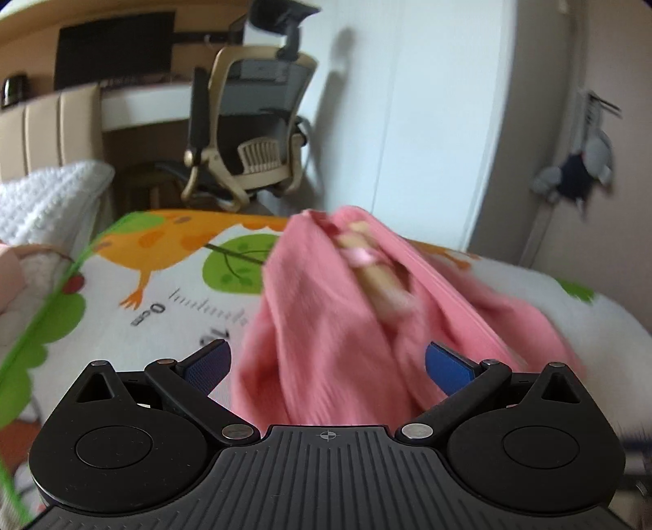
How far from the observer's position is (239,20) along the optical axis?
1.260m

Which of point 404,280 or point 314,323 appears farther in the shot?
point 404,280

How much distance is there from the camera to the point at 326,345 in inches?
8.38

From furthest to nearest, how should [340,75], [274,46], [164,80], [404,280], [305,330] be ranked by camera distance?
[164,80]
[340,75]
[274,46]
[404,280]
[305,330]

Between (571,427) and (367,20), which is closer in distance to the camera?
(571,427)

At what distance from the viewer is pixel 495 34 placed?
19.12 inches

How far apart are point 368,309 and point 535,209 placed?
104.8 centimetres

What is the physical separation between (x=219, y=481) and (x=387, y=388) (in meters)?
0.158

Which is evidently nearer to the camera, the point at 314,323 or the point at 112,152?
the point at 314,323

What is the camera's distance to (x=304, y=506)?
0.041 meters

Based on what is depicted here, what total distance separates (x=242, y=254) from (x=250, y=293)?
0.278 ft

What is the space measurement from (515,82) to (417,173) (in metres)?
0.396

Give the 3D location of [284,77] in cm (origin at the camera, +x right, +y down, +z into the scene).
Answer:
(-15.2, -65.3, 88.5)

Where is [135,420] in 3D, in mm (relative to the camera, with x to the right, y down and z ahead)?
(-47, 36, 57)

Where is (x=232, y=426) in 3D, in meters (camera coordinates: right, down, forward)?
(-0.023, 0.036, 0.063)

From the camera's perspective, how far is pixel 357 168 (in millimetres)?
1056

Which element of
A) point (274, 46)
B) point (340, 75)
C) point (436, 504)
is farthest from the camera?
point (340, 75)

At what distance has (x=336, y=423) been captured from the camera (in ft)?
0.519

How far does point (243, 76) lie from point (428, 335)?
0.896 meters

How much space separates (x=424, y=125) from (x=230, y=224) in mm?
618

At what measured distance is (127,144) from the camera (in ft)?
3.843

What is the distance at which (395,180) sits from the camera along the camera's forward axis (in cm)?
92.0

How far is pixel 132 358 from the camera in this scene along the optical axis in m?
0.239
